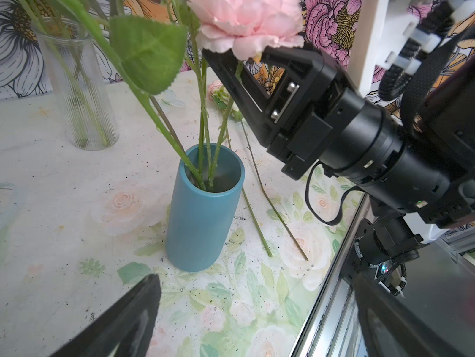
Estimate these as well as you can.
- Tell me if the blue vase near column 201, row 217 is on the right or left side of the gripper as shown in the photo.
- left
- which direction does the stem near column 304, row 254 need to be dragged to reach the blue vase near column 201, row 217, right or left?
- left
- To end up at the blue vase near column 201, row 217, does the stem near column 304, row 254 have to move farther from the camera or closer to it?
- closer
